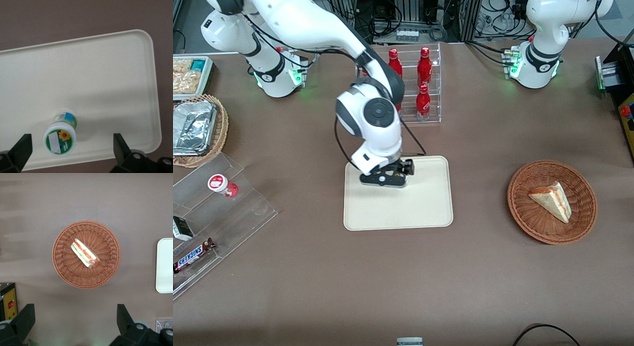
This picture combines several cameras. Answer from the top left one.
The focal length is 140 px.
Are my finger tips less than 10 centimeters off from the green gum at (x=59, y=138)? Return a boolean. true
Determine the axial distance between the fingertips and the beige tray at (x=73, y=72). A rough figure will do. 15 centimeters
